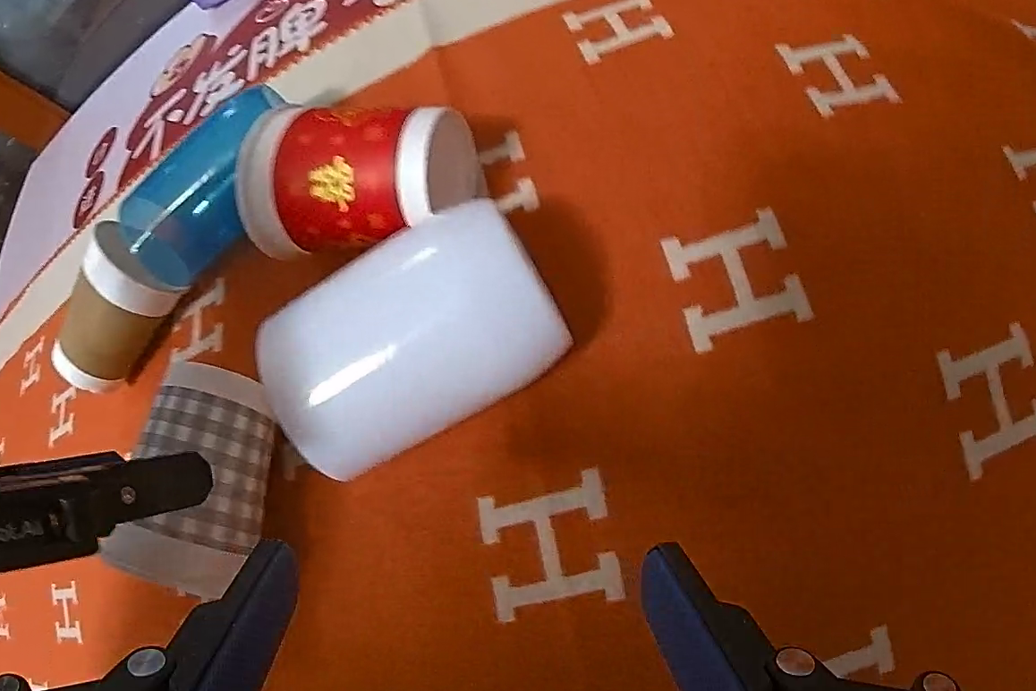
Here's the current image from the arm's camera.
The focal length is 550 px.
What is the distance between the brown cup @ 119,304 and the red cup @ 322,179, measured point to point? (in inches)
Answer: approx. 6in
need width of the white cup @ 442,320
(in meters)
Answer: approx. 0.06m
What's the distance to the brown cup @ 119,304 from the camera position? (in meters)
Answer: approx. 0.25m
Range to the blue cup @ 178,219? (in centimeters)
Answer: approx. 25cm
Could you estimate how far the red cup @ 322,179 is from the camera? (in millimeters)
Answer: approx. 189mm
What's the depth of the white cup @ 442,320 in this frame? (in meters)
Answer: approx. 0.16m
